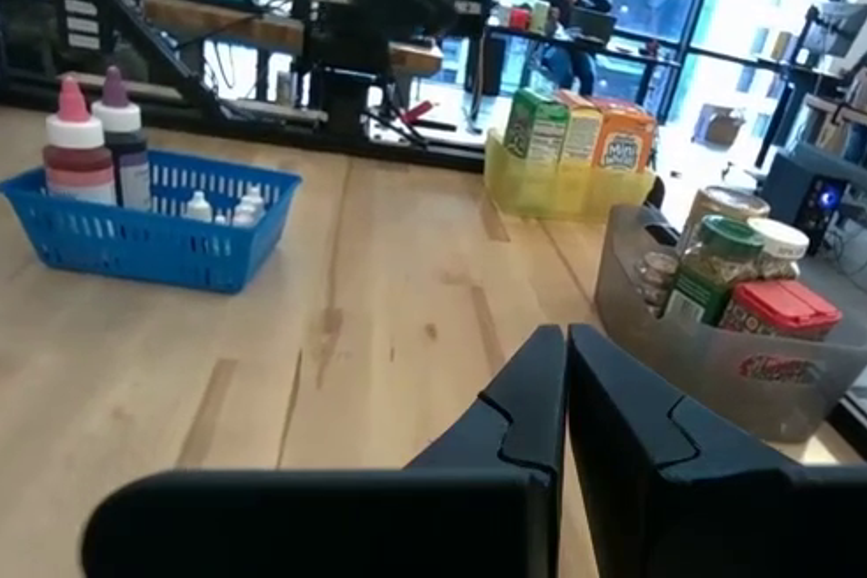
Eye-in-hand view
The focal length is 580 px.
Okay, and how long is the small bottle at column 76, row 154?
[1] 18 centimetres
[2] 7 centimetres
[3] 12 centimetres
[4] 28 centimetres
2
